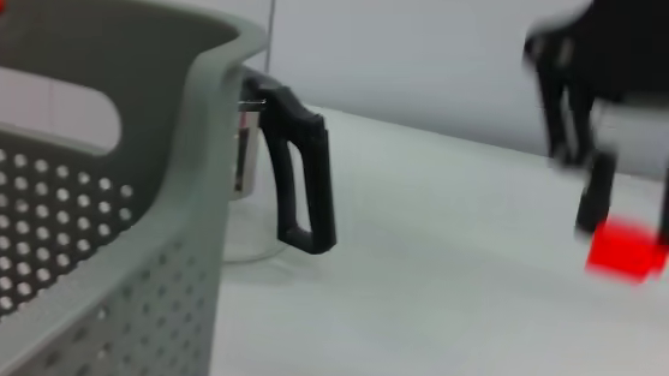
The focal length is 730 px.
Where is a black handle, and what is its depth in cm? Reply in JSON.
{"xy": [287, 123], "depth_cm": 44.5}
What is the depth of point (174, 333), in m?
0.22
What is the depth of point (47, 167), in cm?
30.7
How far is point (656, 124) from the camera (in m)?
0.78
